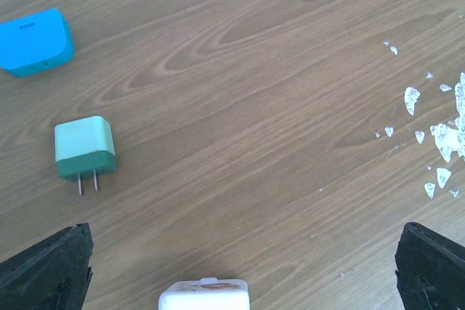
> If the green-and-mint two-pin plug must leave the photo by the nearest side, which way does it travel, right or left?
left
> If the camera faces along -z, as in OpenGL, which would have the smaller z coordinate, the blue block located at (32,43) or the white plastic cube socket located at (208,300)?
the blue block
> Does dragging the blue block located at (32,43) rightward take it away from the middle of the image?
no
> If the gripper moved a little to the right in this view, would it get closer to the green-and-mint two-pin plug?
no
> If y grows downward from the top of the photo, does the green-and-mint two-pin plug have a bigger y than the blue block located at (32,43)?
yes
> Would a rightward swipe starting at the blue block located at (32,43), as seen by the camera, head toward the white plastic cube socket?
yes
